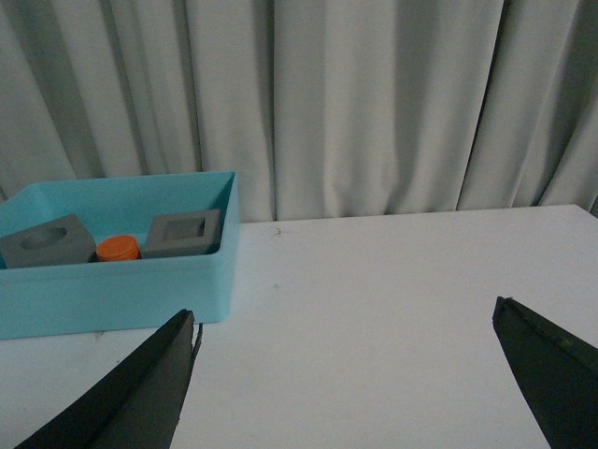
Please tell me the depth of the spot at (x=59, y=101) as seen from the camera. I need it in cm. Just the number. 53.2
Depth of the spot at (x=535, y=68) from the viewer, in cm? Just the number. 51.7
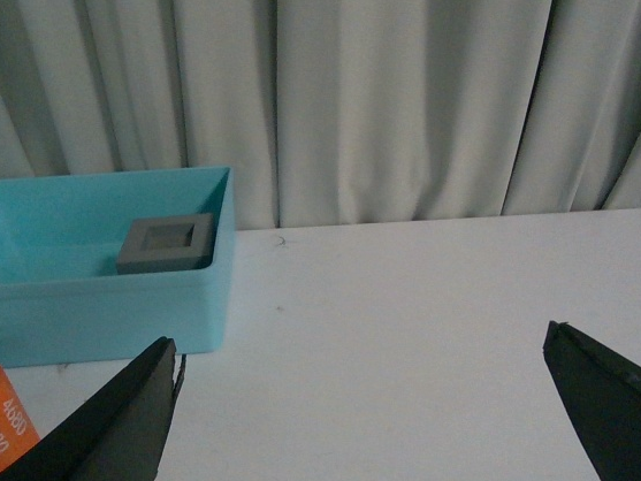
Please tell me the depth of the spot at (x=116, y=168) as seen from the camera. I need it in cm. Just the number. 58.6
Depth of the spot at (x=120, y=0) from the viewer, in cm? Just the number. 46.2
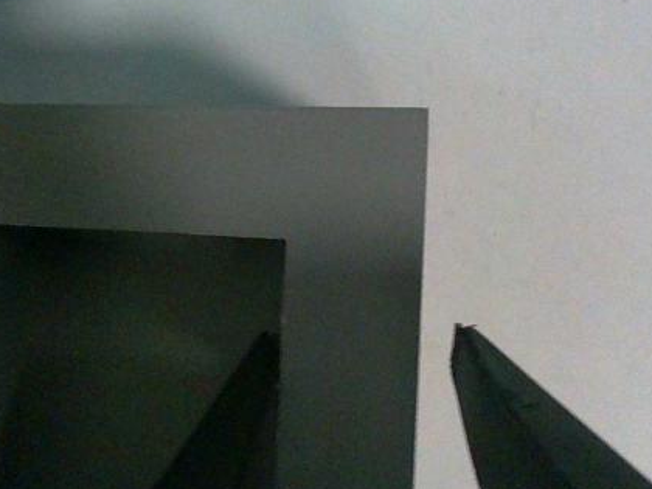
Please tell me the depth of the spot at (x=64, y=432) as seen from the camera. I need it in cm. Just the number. 10.9
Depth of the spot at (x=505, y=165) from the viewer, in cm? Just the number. 16.8
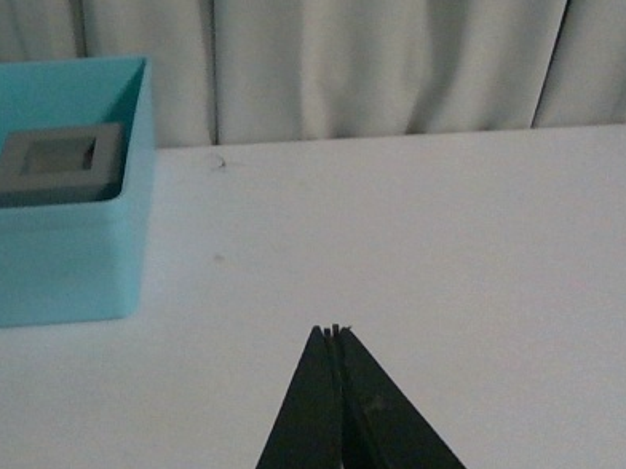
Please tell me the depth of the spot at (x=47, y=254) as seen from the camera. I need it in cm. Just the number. 38.0
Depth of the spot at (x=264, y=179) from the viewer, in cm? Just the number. 57.6
